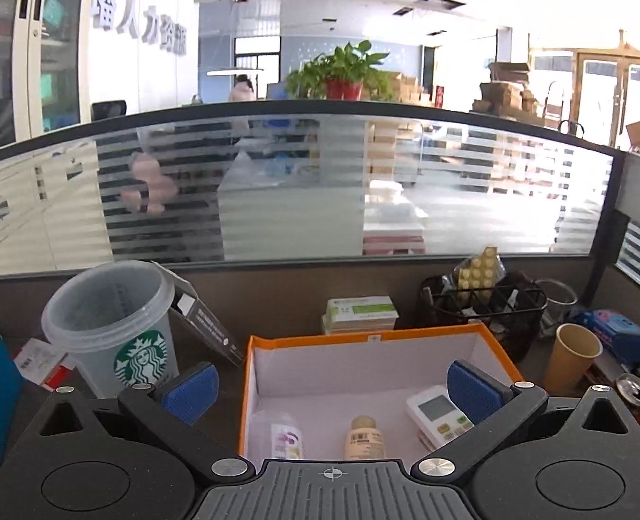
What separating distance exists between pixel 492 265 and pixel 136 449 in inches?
21.54

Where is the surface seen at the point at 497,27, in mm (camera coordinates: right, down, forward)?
(2662, -3646, 4065)

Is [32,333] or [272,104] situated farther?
[32,333]

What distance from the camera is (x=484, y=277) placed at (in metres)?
0.513

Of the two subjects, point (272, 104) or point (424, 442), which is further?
point (272, 104)

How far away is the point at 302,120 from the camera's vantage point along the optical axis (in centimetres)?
41.2

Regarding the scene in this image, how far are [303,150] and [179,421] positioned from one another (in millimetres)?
397

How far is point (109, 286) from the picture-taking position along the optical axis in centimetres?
38.6

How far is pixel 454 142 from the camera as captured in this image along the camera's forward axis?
0.441 meters

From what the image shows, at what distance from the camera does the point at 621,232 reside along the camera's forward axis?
0.495 meters

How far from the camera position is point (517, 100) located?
3.478m

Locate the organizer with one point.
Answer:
(490, 316)

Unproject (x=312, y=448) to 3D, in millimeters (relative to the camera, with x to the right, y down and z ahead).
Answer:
(-10, 215, 364)

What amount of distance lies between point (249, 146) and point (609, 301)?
0.707m

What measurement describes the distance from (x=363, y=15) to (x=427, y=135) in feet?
16.726

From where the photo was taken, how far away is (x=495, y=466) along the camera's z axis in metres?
0.053

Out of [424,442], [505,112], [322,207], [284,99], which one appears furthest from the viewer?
[505,112]

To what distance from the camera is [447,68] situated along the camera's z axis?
466.5 centimetres
